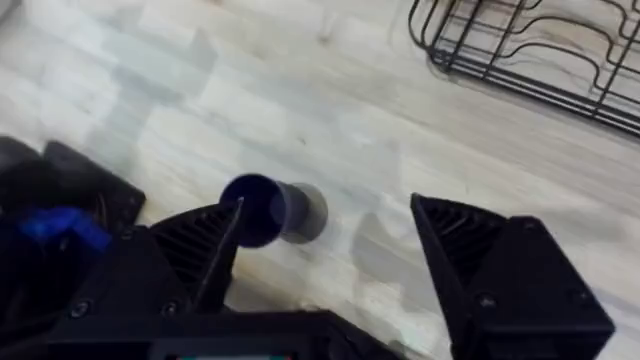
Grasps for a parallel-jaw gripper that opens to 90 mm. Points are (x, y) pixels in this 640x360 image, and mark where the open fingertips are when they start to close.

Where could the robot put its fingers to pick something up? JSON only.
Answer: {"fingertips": [[277, 204], [315, 209]]}

